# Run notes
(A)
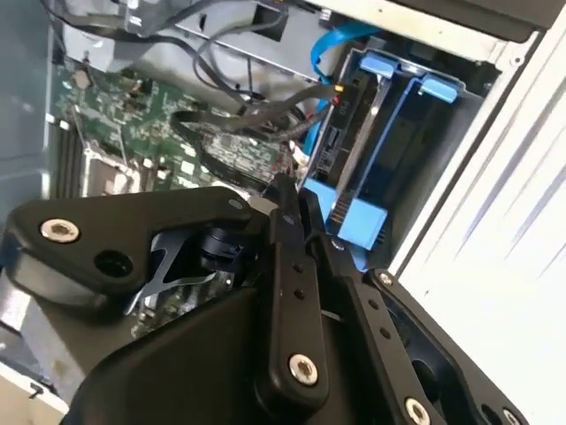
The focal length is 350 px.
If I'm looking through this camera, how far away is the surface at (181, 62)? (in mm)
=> 360 mm
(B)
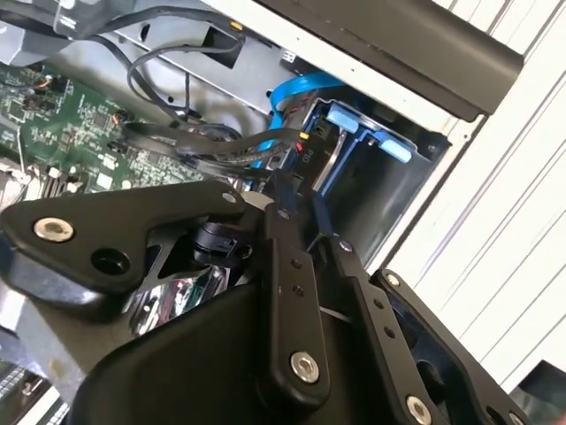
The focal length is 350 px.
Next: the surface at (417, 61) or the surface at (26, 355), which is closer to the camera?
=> the surface at (26, 355)
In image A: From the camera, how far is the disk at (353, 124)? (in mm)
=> 191 mm
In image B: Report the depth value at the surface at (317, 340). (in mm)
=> 72 mm
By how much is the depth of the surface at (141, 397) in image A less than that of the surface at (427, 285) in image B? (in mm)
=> 317 mm
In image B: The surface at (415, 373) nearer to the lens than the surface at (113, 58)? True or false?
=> true
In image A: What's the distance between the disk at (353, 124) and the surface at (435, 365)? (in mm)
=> 131 mm
